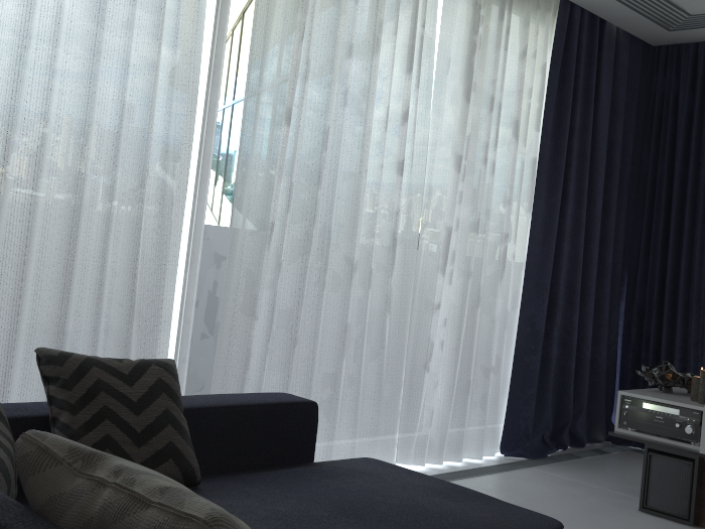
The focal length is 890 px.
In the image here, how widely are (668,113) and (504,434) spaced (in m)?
2.32

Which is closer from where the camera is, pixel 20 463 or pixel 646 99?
pixel 20 463

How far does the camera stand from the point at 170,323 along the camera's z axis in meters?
3.35

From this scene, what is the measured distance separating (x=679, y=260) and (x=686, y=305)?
0.29 m

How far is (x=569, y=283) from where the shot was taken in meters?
5.18

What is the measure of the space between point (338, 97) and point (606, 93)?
7.20 ft

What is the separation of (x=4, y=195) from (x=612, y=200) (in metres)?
3.74

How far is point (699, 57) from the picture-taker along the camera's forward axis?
541cm

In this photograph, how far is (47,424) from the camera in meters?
2.34

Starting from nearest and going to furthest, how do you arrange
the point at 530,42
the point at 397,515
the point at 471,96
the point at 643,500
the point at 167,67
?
the point at 397,515 → the point at 167,67 → the point at 643,500 → the point at 471,96 → the point at 530,42

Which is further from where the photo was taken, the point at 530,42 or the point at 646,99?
the point at 646,99

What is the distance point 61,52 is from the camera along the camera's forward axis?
9.82 feet

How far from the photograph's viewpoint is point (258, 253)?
11.6ft

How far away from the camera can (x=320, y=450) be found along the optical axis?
3885 millimetres

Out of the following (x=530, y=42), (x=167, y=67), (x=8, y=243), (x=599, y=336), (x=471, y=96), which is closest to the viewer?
(x=8, y=243)

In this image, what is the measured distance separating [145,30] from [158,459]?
1.59m

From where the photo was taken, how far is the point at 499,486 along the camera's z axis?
13.8 feet

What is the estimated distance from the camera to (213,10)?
3.47 meters

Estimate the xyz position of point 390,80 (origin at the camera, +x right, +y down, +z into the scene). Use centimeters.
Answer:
(17, -83, 398)

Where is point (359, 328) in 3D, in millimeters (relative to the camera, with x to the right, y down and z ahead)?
(30, 286, 3994)

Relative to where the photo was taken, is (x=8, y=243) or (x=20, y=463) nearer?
(x=20, y=463)

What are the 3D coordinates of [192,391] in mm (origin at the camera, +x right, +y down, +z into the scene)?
(-645, 511, 3655)

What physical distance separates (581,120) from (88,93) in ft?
10.2
